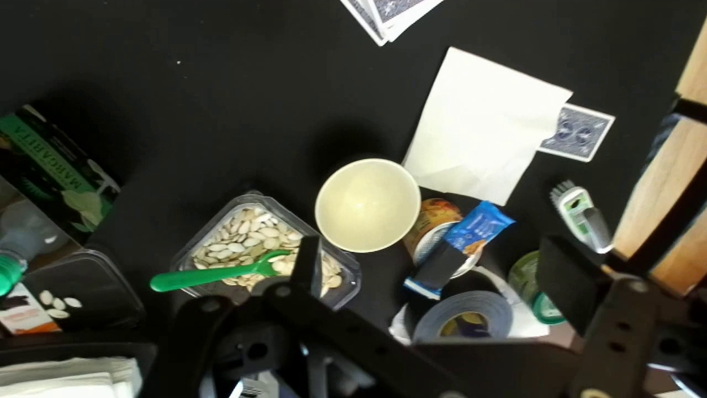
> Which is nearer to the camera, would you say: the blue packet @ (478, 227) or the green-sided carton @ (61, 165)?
the green-sided carton
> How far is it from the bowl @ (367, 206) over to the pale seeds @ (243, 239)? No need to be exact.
approx. 143 millimetres
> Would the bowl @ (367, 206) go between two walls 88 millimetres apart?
no
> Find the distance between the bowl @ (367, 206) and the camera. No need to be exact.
approx. 459 millimetres
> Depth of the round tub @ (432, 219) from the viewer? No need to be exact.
approx. 477 millimetres
